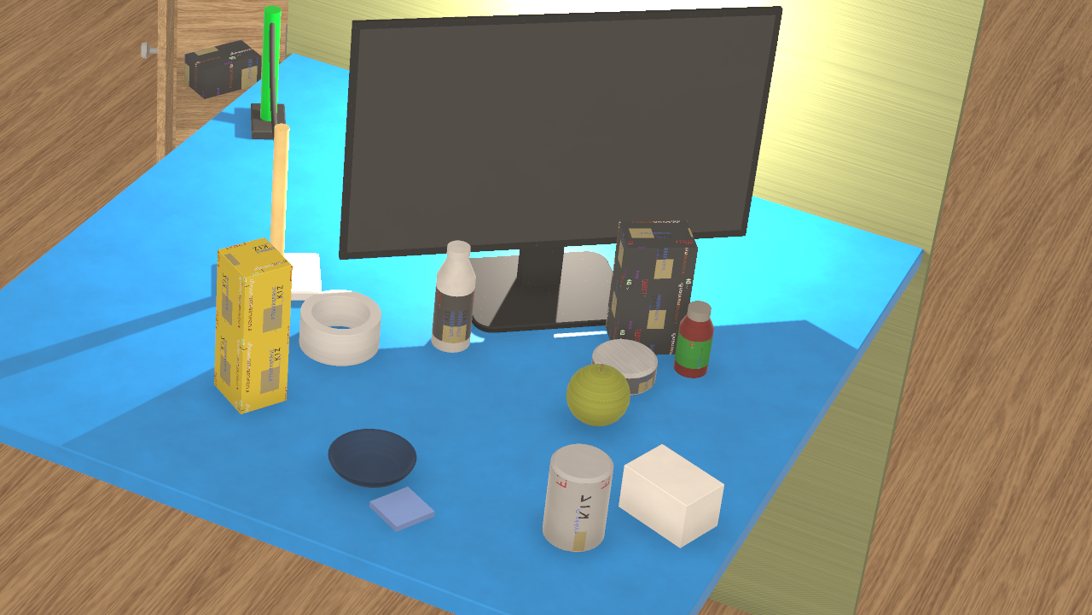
Query: the depth at pixel (359, 583) (m)? Leave out the unit.
Result: 4.03
Query: Find the distance between the box at pixel (670, 495) and the camera. (Unit: m) Leave out the unit.
Result: 2.96
Query: Camera-wise, the can at pixel (577, 497) or pixel (142, 50), which is closer?
Result: can at pixel (577, 497)
